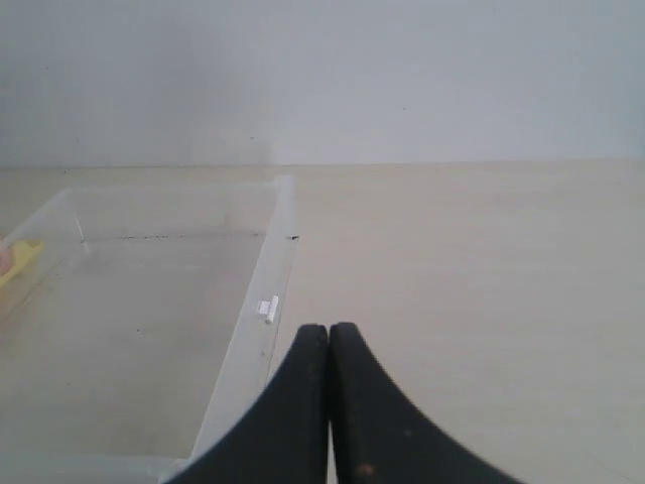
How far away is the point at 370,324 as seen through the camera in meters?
0.40

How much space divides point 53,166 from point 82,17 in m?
0.23

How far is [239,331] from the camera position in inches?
11.80

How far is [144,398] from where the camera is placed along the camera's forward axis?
13.59 inches

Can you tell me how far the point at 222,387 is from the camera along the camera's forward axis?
26.4 cm

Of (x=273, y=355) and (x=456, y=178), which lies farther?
(x=456, y=178)

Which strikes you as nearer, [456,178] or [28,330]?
[28,330]

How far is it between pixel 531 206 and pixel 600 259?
11.4cm

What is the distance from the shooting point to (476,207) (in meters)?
0.57

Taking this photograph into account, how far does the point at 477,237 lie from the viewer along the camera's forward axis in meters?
0.51

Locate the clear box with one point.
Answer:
(257, 314)

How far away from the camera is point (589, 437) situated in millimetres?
306

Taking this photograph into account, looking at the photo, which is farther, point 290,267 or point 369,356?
point 290,267

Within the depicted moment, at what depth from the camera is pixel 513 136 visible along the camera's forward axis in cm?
67.3

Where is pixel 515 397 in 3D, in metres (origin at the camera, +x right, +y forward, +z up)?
(0.130, 0.334, -0.117)

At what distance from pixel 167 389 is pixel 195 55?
0.43 meters

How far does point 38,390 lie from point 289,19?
0.47m

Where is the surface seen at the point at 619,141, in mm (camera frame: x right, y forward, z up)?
(398, 669, 108)
